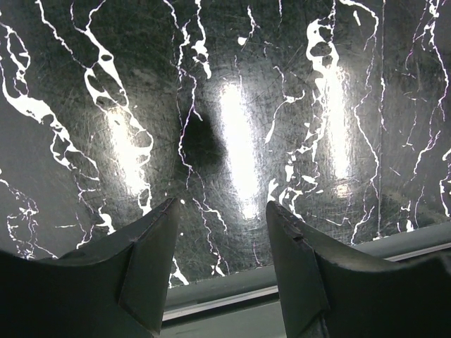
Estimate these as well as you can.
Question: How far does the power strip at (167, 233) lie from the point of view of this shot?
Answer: I don't see a power strip.

